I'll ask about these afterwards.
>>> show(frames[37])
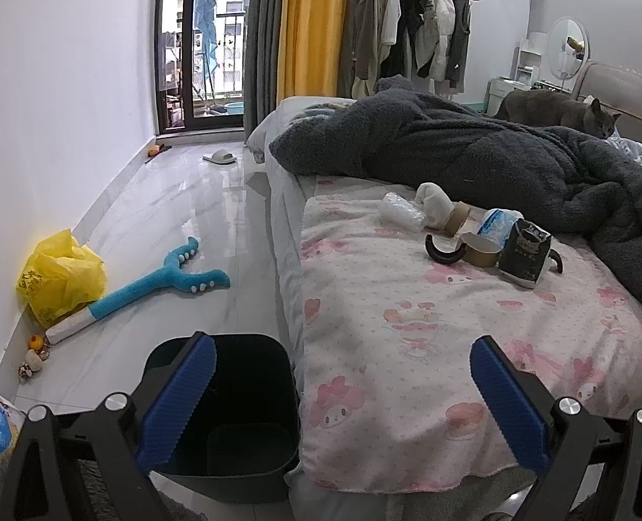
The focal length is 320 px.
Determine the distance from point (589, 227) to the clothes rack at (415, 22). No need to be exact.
1800 millimetres
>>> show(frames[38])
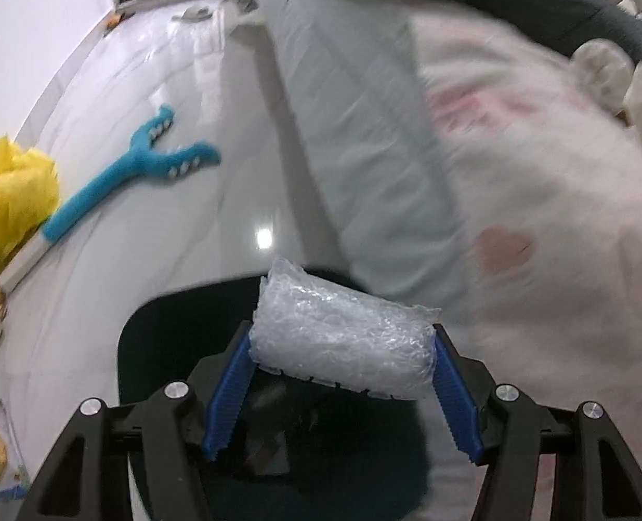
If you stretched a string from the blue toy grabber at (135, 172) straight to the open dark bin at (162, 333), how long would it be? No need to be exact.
539 millimetres
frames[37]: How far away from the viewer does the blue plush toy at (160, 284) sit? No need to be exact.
897 millimetres
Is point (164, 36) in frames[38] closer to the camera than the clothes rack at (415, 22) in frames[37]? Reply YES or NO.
YES
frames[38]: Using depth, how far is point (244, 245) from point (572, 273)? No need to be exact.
531 millimetres
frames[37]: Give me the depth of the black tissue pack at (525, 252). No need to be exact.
320 millimetres
